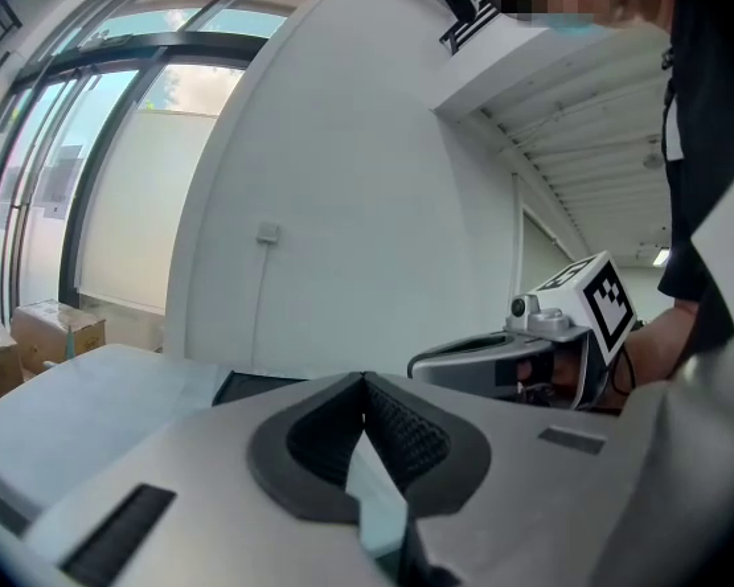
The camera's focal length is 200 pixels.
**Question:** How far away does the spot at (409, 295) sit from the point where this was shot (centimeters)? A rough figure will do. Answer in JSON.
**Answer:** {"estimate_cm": 110}

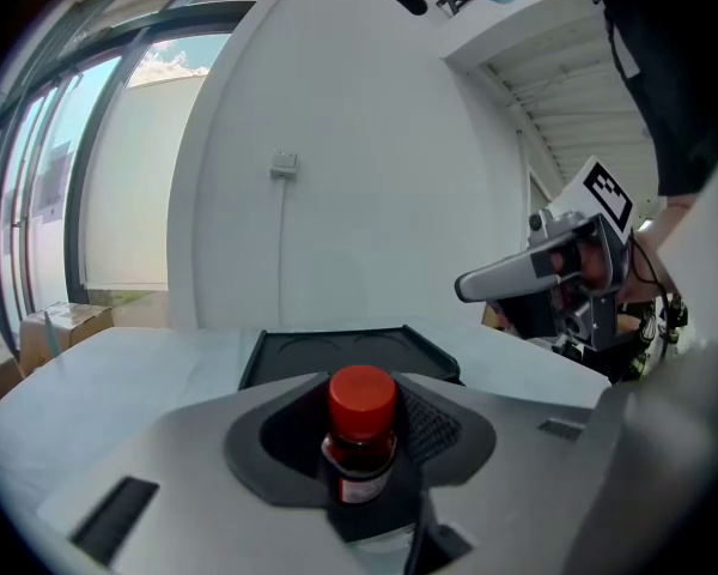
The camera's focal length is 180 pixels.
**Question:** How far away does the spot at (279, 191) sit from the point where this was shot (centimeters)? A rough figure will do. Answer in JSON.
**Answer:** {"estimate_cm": 55}

